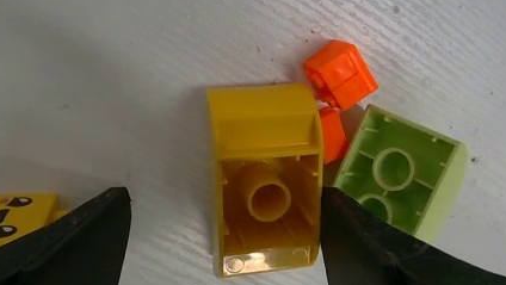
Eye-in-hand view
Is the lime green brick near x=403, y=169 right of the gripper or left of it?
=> Right.
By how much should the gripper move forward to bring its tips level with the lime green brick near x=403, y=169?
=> 0.5 cm.
